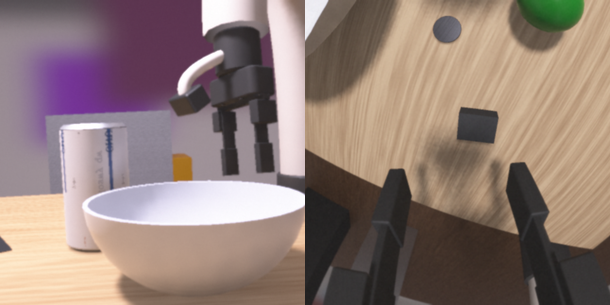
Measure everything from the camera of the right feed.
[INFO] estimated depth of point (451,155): 15 centimeters
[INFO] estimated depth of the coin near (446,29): 10 centimeters
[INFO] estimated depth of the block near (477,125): 12 centimeters
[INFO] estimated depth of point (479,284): 214 centimeters
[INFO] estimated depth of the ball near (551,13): 6 centimeters
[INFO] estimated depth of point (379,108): 14 centimeters
